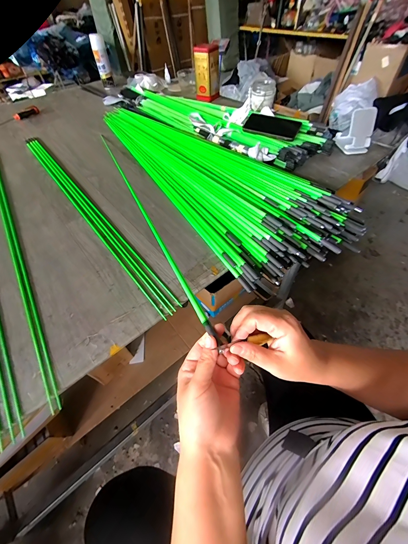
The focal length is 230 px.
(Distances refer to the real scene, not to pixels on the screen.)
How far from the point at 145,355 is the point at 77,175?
2.420 ft

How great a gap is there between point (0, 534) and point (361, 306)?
1607 mm

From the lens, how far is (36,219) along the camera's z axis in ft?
1.856

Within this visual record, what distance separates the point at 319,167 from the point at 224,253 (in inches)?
16.34

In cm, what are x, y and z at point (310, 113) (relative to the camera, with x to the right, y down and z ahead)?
(80.4, -119.9, 174.2)

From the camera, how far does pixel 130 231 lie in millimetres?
526

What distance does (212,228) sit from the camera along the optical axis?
495 mm

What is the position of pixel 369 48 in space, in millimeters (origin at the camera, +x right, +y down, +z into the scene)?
(1001, -1351, 1392)

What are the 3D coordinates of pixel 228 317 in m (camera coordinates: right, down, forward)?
(0.125, 0.232, 1.178)

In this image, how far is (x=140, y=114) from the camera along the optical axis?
912 millimetres

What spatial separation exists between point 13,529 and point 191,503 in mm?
915

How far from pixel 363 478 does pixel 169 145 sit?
0.812 metres

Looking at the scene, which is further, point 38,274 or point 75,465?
point 75,465

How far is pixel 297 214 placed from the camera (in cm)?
47.2

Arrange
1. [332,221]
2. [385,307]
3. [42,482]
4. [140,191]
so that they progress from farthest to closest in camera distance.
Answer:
1. [385,307]
2. [42,482]
3. [140,191]
4. [332,221]

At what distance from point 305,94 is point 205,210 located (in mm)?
1931

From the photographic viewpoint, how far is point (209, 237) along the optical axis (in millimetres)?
489

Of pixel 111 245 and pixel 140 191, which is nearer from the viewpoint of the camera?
pixel 111 245

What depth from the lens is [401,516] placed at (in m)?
0.170

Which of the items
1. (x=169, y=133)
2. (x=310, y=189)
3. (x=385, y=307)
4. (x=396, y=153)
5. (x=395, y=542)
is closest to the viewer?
(x=395, y=542)

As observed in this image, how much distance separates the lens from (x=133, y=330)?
378 millimetres

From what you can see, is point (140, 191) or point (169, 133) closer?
point (140, 191)

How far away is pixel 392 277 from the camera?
124.4 centimetres
